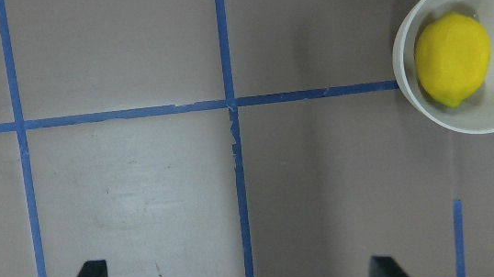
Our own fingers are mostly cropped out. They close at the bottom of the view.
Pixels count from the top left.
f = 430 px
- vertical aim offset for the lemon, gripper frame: Up: 8.7 centimeters.
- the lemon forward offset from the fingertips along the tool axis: 26.0 centimeters.
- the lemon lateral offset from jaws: Right: 22.5 centimeters.
